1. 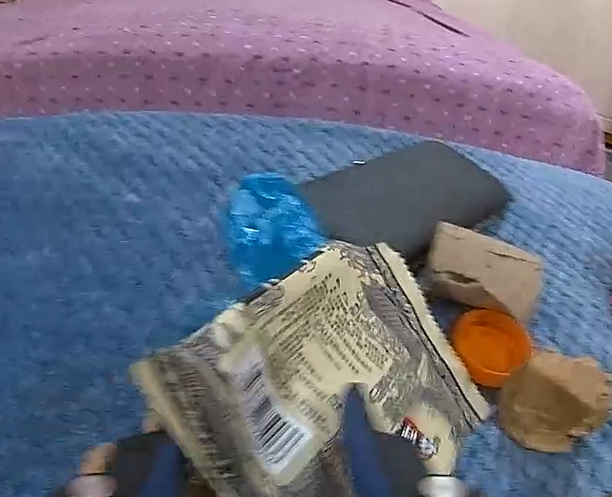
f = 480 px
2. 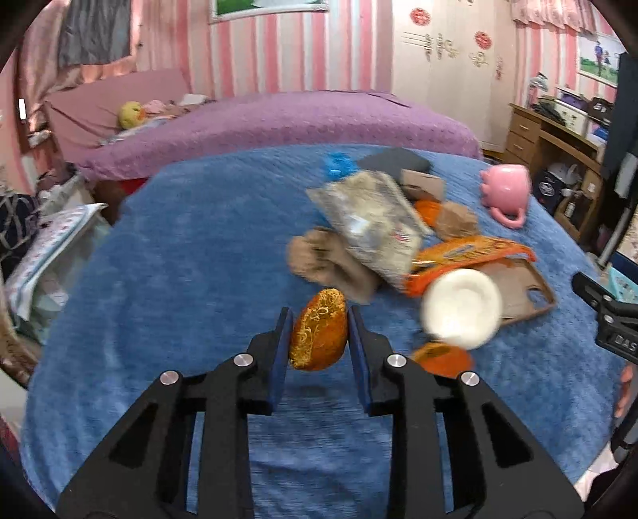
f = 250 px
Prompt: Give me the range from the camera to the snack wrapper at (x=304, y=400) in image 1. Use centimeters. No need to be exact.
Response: 13

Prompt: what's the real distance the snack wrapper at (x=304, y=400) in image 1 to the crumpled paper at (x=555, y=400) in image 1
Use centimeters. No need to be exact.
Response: 10

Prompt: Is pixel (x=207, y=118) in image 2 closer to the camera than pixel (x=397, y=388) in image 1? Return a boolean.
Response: false

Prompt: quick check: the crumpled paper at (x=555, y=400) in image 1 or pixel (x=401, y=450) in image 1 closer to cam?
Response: pixel (x=401, y=450) in image 1

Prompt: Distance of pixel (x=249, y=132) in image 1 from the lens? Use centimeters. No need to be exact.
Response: 34

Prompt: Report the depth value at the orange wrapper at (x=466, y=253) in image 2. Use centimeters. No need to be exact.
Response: 18

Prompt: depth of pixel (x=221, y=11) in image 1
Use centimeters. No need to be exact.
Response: 105

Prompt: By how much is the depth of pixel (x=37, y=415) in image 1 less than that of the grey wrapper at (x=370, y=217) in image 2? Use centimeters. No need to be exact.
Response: 5

